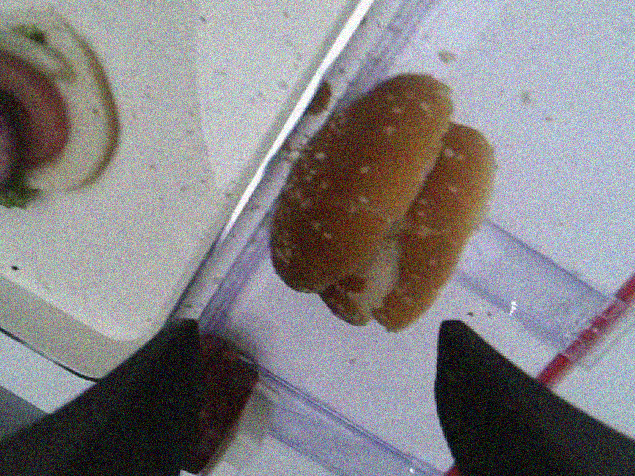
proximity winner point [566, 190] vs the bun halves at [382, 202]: the bun halves at [382, 202]
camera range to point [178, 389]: 10.4 centimetres
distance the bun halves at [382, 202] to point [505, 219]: 11.7 centimetres
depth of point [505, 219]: 23.7 centimetres
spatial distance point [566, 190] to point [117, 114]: 21.7 centimetres
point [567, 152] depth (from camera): 22.4 centimetres
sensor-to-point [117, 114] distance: 23.9 centimetres
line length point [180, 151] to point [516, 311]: 18.6 centimetres
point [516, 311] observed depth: 25.1 centimetres
